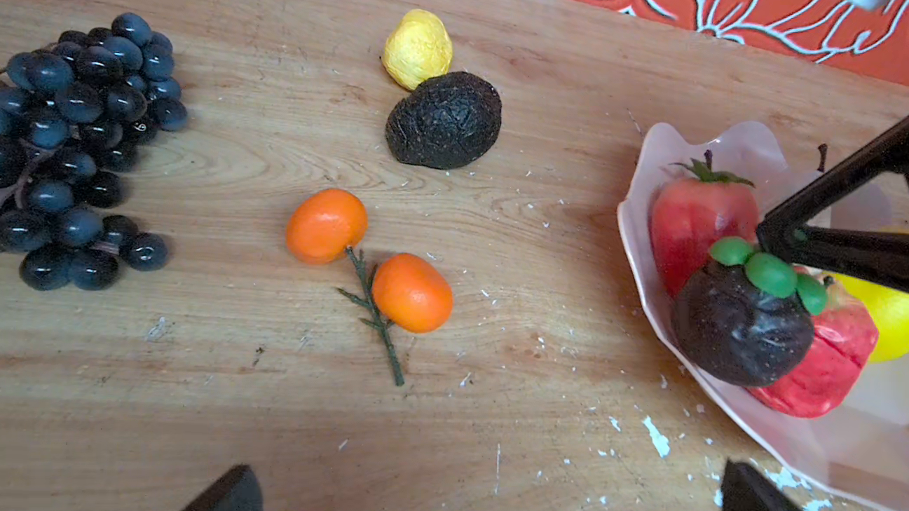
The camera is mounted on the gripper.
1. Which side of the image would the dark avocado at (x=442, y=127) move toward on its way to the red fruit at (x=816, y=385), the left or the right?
Right
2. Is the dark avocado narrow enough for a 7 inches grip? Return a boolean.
True
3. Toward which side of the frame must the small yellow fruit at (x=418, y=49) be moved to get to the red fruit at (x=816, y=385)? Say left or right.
Right
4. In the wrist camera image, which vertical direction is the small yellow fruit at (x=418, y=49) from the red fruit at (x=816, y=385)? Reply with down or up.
Up
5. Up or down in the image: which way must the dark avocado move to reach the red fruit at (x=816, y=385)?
Down
